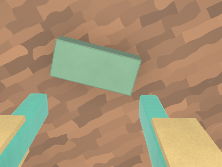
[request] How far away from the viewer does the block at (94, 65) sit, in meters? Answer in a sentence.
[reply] I'd estimate 0.229 meters.
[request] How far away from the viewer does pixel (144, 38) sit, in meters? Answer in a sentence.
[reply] I'd estimate 0.248 meters.
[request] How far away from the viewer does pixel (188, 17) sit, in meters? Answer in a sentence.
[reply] I'd estimate 0.241 meters.
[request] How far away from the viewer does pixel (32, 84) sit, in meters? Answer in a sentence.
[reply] I'd estimate 0.267 meters.
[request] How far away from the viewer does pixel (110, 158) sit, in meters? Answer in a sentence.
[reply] I'd estimate 0.298 meters.
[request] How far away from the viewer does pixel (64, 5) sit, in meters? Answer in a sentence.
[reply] I'd estimate 0.239 meters.
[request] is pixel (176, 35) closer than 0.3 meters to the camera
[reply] yes
